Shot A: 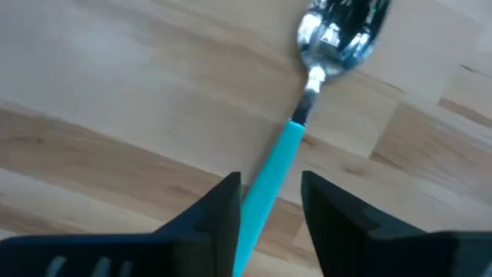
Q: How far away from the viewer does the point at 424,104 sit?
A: 14.5 cm
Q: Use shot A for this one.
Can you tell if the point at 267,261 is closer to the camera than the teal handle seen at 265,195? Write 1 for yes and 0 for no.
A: 0
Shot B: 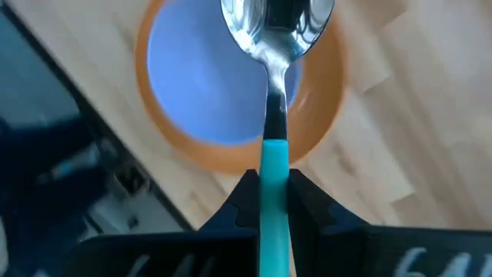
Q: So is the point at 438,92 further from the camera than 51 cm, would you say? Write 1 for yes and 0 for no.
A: 0
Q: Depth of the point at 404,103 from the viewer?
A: 27.6 cm
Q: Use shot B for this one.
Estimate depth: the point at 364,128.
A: 29.4 cm
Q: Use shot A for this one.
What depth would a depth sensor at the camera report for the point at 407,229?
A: 6.1 cm
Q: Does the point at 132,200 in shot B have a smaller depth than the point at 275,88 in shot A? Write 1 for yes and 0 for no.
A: 0
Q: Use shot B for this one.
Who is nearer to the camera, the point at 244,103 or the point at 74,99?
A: The point at 244,103
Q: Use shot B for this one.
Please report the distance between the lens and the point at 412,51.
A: 25.8 cm
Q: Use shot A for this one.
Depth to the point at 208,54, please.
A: 13.5 cm
